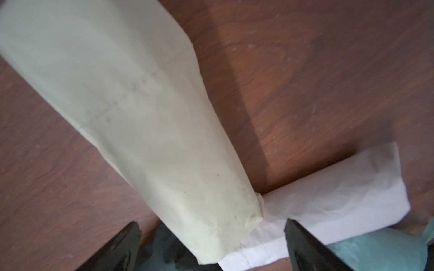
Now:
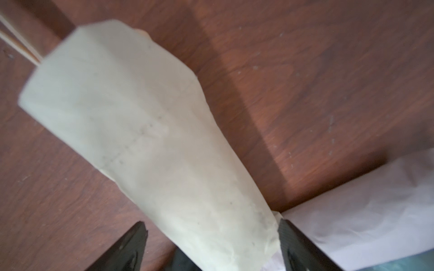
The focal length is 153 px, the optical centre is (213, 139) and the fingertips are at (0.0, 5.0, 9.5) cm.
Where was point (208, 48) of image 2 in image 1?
[205, 17]
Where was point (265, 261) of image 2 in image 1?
[244, 236]
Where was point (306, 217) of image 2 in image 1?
[284, 198]
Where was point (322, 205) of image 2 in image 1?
[299, 188]
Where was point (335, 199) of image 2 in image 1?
[311, 183]
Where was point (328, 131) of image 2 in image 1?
[310, 119]
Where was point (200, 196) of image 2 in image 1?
[188, 165]
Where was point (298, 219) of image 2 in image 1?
[276, 200]
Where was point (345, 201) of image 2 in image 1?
[319, 184]
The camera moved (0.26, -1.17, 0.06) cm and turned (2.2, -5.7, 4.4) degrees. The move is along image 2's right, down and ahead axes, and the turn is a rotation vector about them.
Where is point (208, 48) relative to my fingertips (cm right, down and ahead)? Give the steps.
Match in image 1: (205, 17)
Lens distortion: small
Without the rotation = (205, 17) rotated by (-2.2, 5.7, -4.4) degrees = (211, 27)
Parallax in y = 27 - 48 = -21 px
Pixels from centre = 27 - 139 = -112 px
Depth = (focal length * move down - pixels from centre * move ahead) / parallax = (153 * (-1.17) - (-112) * 0.06) / (-21) = (-179.01 - (-6.72)) / (-21) = -172.29 / (-21) = 8.2 cm
Right of the camera: about -0.3 cm
Down from the camera: about -4.6 cm
Offset = (right, down, depth) - fingertips = (-0.3, -4.6, 8.2) - (0.0, 5.0, 9.5) = (-0.3, -9.6, -1.3) cm
Would closing now pinch that exact spot? no
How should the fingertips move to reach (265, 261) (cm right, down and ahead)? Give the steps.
Match in image 1: (244, 236)
Lens distortion: small
Without the rotation = (244, 236) rotated by (-2.2, 5.7, -4.4) degrees = (269, 244)
Parallax in y = 244 - 261 = -17 px
Pixels from centre = 244 - 139 = 105 px
Depth = (focal length * move down - pixels from centre * move ahead) / parallax = (153 * (-1.17) - 105 * 0.06) / (-17) = (-179.01 - 6.3) / (-17) = -185.31 / (-17) = 10.9 cm
Right of the camera: about 3.7 cm
Down from the camera: about 8.2 cm
Offset = (right, down, depth) - fingertips = (3.7, 8.2, 10.9) - (0.0, 5.0, 9.5) = (3.7, 3.2, 1.4) cm
Would closing now pinch that exact spot? no
